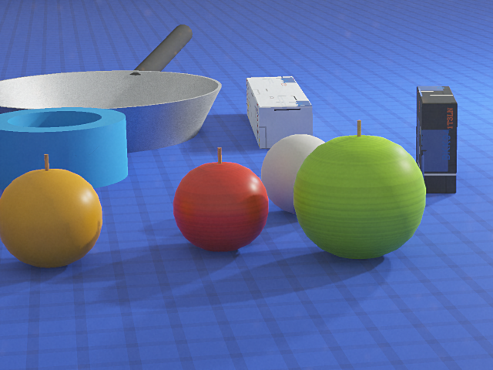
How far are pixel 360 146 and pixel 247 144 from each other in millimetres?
398

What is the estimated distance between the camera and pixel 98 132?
1.015 meters

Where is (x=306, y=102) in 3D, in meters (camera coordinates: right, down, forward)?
(0.054, -0.074, 1.166)

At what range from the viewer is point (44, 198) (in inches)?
30.69

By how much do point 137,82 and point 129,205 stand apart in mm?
393

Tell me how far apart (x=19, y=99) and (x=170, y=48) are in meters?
0.201

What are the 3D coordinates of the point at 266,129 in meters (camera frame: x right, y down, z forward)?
(0.018, -0.050, 1.156)

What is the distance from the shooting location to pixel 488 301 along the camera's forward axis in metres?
0.727

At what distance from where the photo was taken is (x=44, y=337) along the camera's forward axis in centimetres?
68.4

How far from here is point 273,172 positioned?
905mm

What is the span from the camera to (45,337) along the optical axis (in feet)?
2.244

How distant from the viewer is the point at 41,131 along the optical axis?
100.1 cm

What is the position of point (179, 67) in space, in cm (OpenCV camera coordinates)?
(-8.8, -15.3, 169.4)

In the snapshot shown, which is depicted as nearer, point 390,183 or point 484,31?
point 390,183

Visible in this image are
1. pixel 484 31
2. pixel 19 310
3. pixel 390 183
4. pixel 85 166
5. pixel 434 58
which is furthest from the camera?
pixel 484 31

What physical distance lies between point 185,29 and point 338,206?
0.737 meters

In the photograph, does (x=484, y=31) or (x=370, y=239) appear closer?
(x=370, y=239)

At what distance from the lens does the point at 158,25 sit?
7.281 ft

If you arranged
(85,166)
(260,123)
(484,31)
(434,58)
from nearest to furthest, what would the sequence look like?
1. (85,166)
2. (260,123)
3. (434,58)
4. (484,31)

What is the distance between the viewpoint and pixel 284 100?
1181 mm

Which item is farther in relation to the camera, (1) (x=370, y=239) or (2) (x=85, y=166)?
(2) (x=85, y=166)

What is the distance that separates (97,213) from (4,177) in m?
0.242

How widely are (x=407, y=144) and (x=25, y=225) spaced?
0.481 metres
